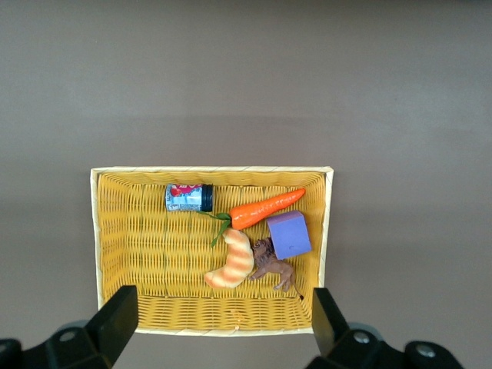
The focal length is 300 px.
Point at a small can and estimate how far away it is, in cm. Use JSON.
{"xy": [185, 197], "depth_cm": 49.7}
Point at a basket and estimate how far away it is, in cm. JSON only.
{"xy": [154, 249], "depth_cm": 55.5}
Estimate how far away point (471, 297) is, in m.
0.59
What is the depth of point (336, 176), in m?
0.55
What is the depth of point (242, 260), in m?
0.52
